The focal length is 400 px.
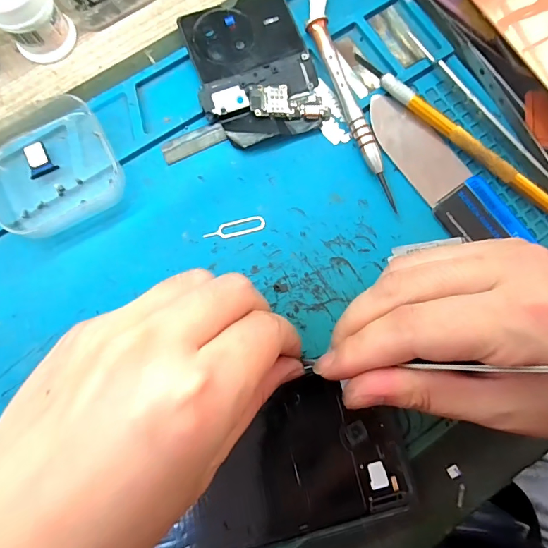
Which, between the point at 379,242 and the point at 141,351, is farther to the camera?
the point at 379,242

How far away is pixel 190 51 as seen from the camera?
0.221m

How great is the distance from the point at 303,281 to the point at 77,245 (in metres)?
0.120

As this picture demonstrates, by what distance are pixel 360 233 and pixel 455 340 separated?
0.291ft

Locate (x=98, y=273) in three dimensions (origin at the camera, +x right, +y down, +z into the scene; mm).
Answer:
(-92, -1, 214)

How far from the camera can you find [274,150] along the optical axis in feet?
0.717

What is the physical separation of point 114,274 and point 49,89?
119 mm

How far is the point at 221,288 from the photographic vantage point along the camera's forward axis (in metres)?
0.156

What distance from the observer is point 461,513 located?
0.637ft

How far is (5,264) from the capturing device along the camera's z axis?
21.5 centimetres

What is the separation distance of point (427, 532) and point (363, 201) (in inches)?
6.48

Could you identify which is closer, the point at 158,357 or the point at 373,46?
the point at 158,357

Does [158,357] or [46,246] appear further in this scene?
[46,246]

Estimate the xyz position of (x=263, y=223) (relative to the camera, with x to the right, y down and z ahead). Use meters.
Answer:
(-0.006, -0.027, 0.214)

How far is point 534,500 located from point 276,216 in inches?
16.00

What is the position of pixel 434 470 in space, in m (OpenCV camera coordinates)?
(0.078, 0.095, 0.199)

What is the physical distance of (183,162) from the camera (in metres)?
0.220

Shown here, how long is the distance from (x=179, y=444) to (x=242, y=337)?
0.040 m

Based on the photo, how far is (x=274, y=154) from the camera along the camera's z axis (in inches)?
8.60

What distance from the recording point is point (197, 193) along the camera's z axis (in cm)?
21.9

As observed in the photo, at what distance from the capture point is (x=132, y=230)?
0.215 metres
